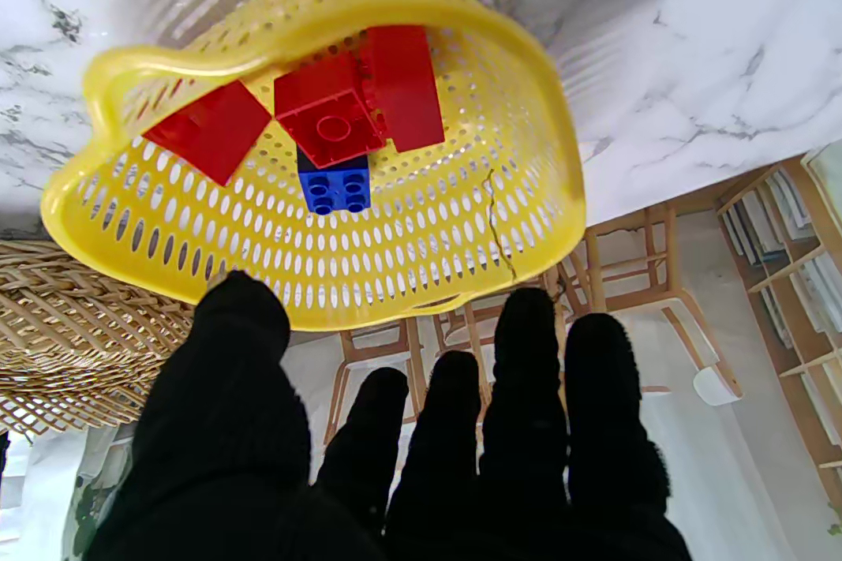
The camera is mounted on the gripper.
Measure the width of the red block at (x=320, y=111) from the image. (Unit: centimeters) Write numbers in words. Three centimetres
which of the yellow plastic basket and the blue block at (x=334, y=186) does the camera see from farther away The yellow plastic basket
For this image, determine the depth of the red block at (x=320, y=111). (Unit: centimeters) Write numbers in words. Fifteen centimetres
